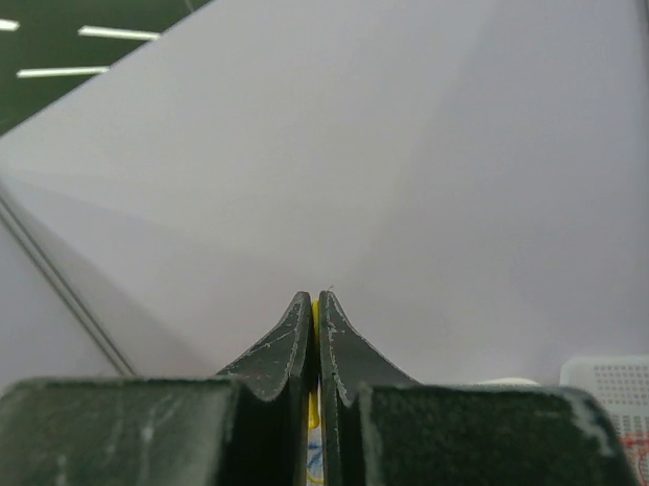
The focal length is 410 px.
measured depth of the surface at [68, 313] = 0.97 m
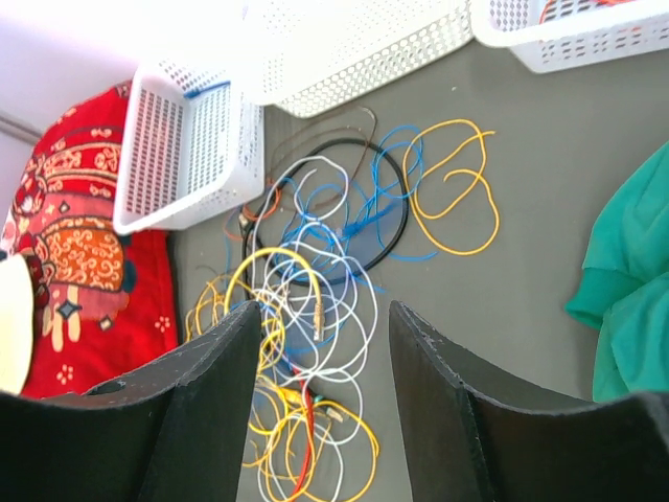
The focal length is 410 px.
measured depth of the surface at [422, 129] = 0.50 m
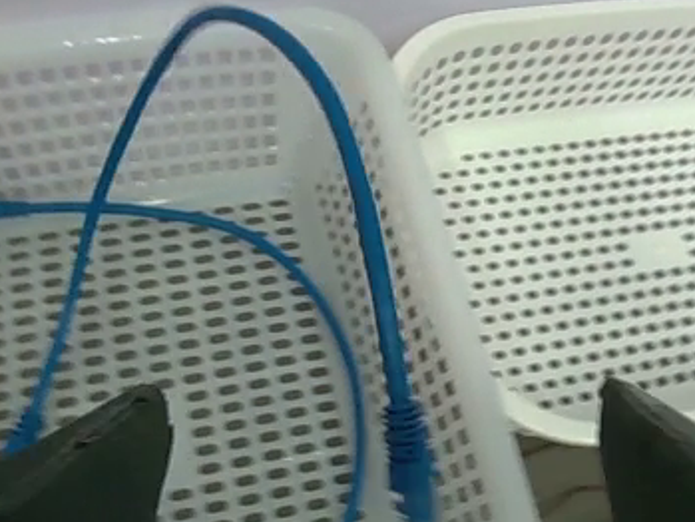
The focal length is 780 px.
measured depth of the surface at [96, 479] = 0.11 m
